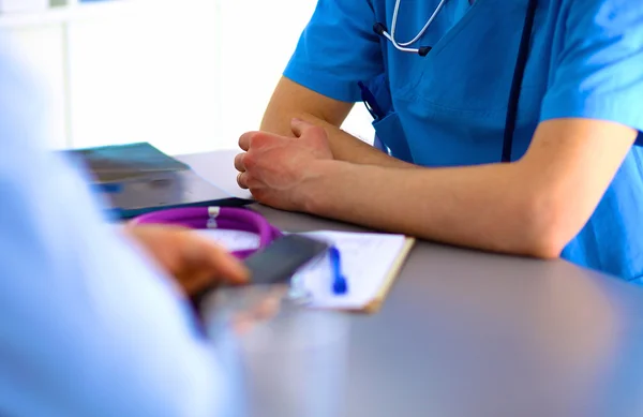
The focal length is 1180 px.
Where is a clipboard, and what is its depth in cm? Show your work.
Position in the image: (389, 279)
Opposite edges: (369, 313), (414, 238)
Span in pixels = sqrt((414 - 369)**2 + (313 - 238)**2) = 87 px
True span ~ 8.2 cm
Depth = focal length * true span / span in pixels = 1180 * 8.2 / 87 = 111.2 cm
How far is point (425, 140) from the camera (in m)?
1.560
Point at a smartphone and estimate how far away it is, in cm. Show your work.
Position in the image: (273, 263)
Opposite edges: (191, 303), (323, 241)
Span in pixels = sqrt((323 - 191)**2 + (303 - 241)**2) = 146 px
True span ~ 13.0 cm
Depth = focal length * true span / span in pixels = 1180 * 13.0 / 146 = 105.1 cm
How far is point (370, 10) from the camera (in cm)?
161.7
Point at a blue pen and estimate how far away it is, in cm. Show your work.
Position in the image: (338, 272)
Opposite edges: (333, 247), (341, 293)
Span in pixels = sqrt((341 - 333)**2 + (293 - 247)**2) = 47 px
True span ~ 4.3 cm
Depth = focal length * true span / span in pixels = 1180 * 4.3 / 47 = 108.0 cm
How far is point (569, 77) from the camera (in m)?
1.278
